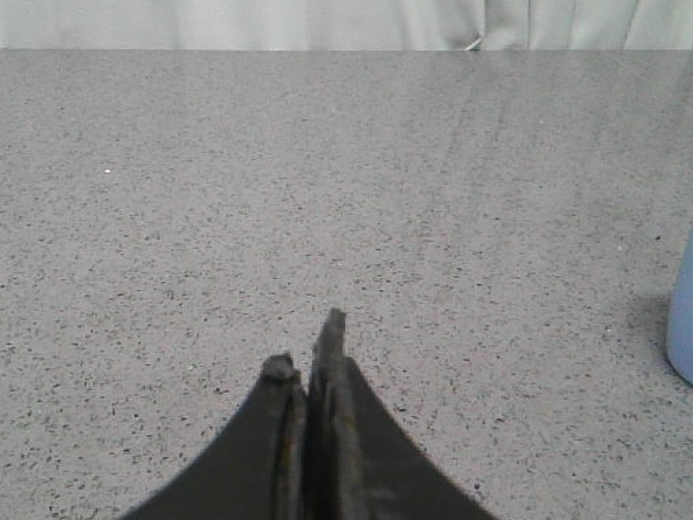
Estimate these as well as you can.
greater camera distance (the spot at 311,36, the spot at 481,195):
the spot at 311,36
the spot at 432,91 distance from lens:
0.674 m
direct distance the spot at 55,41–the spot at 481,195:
0.490 m
